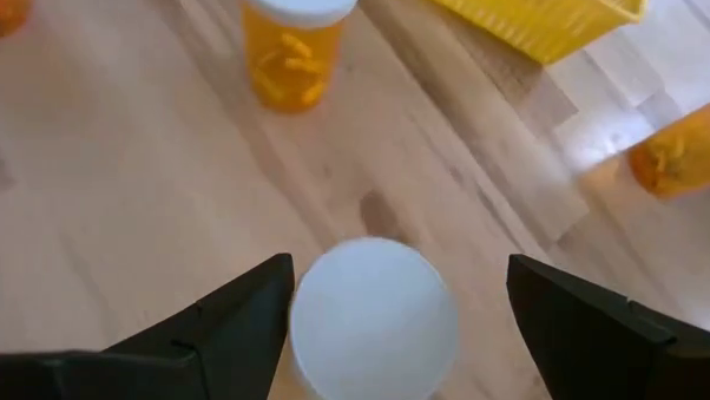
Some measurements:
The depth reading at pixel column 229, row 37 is 20 centimetres.
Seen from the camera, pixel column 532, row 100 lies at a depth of 23 centimetres.
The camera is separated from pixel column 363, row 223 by 18 centimetres.
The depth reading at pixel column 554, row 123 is 23 centimetres.
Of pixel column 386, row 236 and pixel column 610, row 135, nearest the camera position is pixel column 386, row 236.
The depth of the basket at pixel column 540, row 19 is 20 centimetres.
